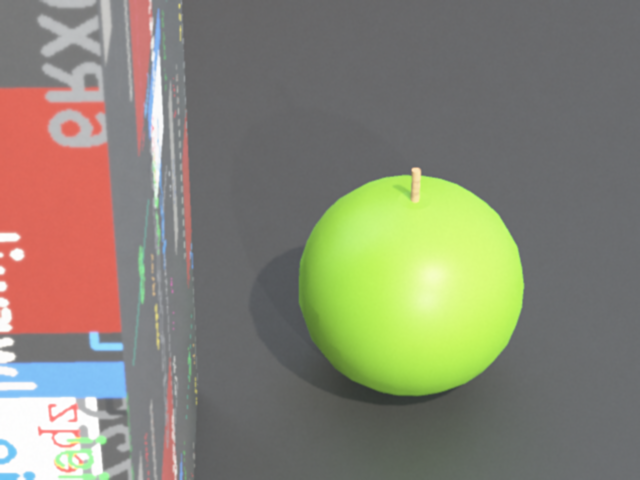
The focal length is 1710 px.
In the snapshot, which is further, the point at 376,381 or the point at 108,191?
the point at 376,381

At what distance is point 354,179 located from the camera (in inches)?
23.76

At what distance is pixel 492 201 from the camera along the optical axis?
1.946 ft

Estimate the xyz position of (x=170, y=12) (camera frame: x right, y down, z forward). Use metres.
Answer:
(-0.034, -0.051, 0.384)

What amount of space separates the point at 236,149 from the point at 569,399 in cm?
17.1

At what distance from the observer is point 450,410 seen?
1.656ft

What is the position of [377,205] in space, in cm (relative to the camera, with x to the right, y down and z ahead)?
(1.6, -1.0, 48.6)

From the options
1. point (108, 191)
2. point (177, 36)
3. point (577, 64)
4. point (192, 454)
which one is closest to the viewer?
point (108, 191)

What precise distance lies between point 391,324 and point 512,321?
4.0 centimetres

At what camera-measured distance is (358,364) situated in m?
0.485

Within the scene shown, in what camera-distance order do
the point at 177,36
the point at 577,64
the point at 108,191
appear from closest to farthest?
the point at 108,191 < the point at 177,36 < the point at 577,64

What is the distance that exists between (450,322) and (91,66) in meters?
0.264

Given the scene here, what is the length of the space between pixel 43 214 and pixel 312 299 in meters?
0.256

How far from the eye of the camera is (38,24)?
219 millimetres

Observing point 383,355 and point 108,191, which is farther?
point 383,355

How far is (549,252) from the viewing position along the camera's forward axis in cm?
56.9

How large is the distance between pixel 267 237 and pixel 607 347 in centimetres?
12.1

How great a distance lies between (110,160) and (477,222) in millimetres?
261

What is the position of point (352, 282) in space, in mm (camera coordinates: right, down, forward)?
(9, 12, 476)

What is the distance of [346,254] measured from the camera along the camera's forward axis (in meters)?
0.479

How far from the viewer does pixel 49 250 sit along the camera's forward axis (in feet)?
0.787

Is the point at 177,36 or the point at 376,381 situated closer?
the point at 177,36

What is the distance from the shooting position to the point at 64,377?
0.832 feet
